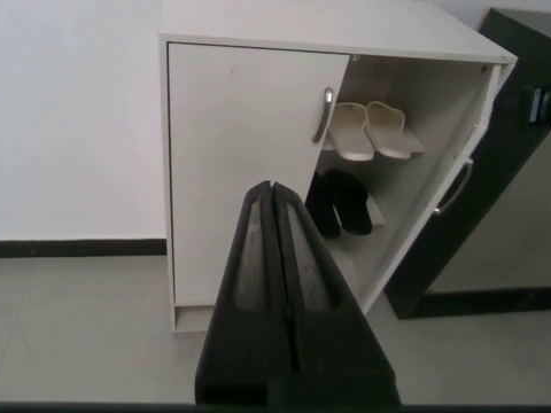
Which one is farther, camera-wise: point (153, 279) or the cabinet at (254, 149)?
Point (153, 279)
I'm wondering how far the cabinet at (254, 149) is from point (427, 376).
0.799 m
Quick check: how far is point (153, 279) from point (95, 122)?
0.459 m
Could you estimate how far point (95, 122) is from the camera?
0.771 m
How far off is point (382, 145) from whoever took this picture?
0.693 m
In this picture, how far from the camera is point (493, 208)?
0.796 m
